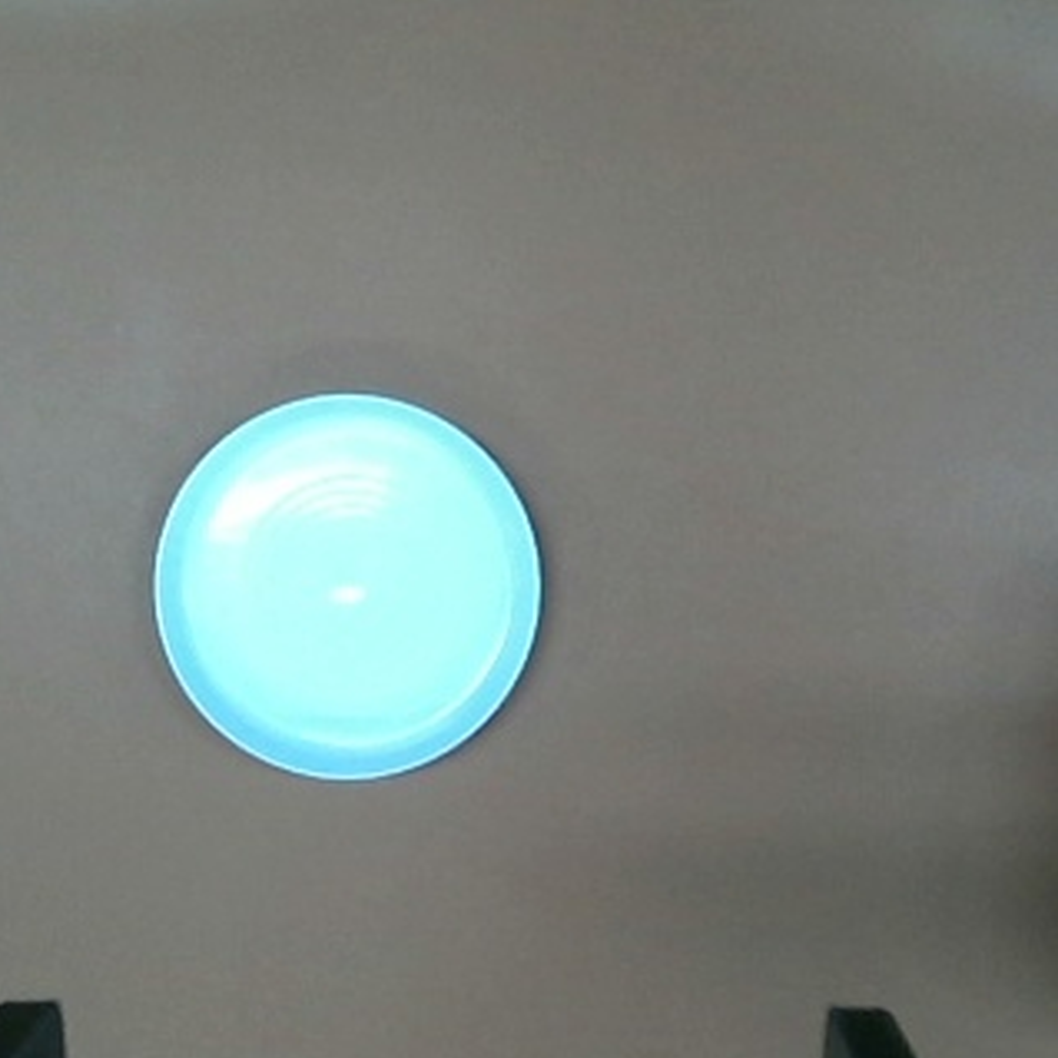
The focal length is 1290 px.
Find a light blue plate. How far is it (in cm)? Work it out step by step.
Location: (349, 578)
Edges: (157, 587), (538, 587)
Size in the image = 538 - 157 = 381 px
Actual size ≈ 18.6 cm
Depth = focal length · actual size / size in the image = 1290 · 18.6 / 381 = 63.0 cm
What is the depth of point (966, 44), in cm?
63.7
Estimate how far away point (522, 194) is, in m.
0.64
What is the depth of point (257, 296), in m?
0.64
